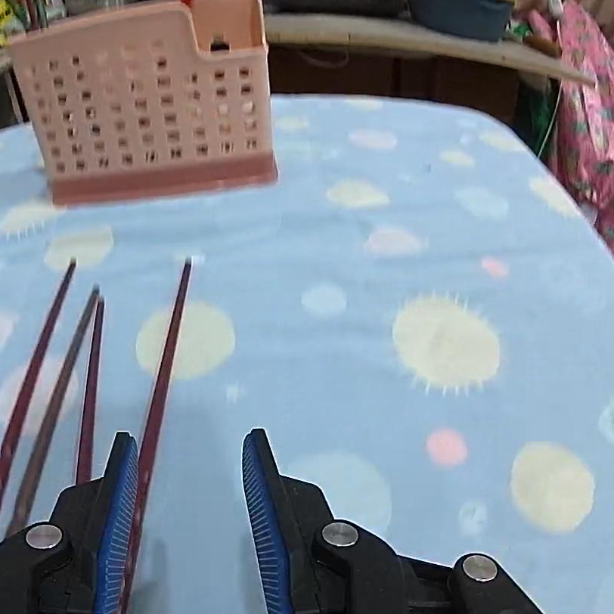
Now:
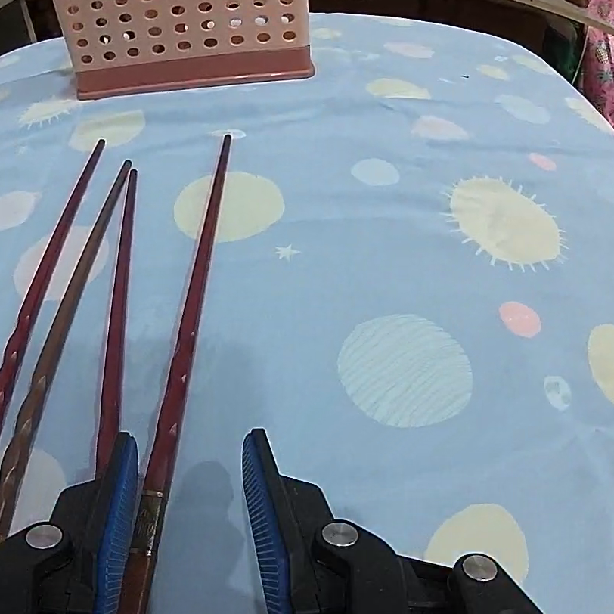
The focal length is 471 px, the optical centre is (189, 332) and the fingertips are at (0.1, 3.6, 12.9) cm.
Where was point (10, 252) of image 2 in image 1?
out of view
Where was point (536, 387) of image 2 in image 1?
[452, 515]
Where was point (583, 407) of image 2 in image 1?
[498, 530]
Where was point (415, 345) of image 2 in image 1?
[342, 482]
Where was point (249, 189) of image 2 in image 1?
[205, 321]
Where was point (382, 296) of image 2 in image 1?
[317, 435]
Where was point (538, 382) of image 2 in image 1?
[455, 510]
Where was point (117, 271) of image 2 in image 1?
[85, 409]
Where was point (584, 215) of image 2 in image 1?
[532, 319]
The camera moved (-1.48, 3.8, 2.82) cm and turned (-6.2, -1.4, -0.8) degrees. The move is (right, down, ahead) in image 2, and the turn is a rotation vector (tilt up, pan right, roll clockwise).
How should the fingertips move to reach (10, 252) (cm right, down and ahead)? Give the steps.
In image 1: out of view, so can't triangulate
Depth ≈ 22.1 cm
Right of the camera ≈ -8.9 cm
Down from the camera ≈ -4.0 cm
Offset = (right, down, depth) − fingertips = (-8.9, -4.0, 22.1) − (0.1, 3.6, 12.9) = (-9.0, -7.6, 9.2) cm
Would the fingertips close on that exact spot? no
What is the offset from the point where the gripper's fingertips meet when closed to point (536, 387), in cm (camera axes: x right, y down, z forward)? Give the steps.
In image 1: (452, 515)
Lens distortion: too large to triangulate
Depth ≈ 13.4 cm
Right of the camera ≈ 12.5 cm
Down from the camera ≈ 2.0 cm
Offset = (right, down, depth) − fingertips = (12.5, 2.0, 13.4) − (0.1, 3.6, 12.9) = (12.4, -1.6, 0.5) cm
Would the fingertips close on that exact spot? no
